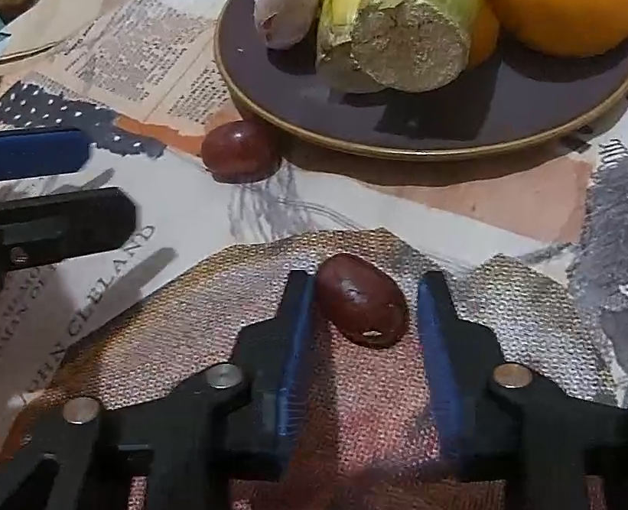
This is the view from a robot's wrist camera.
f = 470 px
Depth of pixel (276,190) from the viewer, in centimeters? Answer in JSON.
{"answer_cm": 16.3}
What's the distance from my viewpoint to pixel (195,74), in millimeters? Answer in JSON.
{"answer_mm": 207}
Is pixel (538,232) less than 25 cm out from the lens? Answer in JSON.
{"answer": true}
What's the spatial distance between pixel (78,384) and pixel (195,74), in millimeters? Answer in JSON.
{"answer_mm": 146}
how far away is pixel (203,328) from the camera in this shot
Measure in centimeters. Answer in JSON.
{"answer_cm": 13.7}
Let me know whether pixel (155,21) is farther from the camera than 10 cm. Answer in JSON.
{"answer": true}
